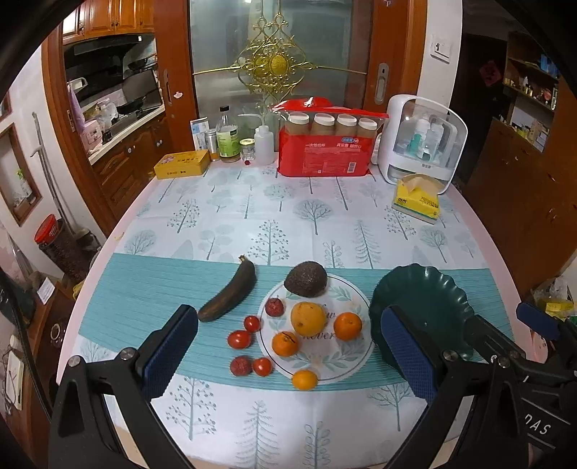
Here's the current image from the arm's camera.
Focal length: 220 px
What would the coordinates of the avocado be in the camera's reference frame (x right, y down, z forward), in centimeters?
2.9, 5.7, 34.2

